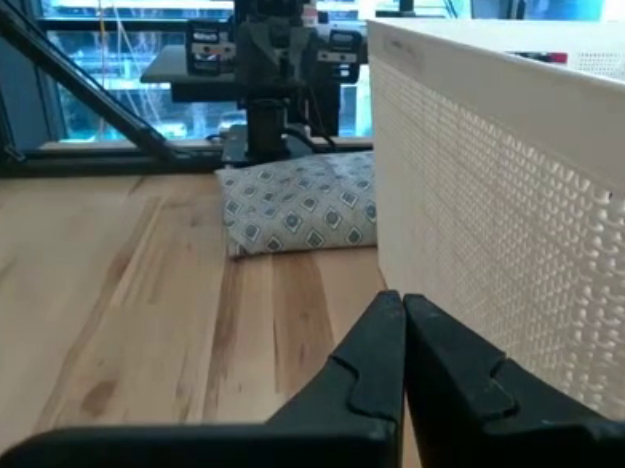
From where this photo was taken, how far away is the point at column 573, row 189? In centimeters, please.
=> 13.2
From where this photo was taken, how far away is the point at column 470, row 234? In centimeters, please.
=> 22.4
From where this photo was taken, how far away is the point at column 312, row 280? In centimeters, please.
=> 46.3
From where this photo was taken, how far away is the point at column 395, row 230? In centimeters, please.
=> 38.8
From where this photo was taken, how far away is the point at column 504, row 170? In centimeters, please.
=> 17.9
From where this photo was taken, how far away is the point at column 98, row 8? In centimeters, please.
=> 384.5
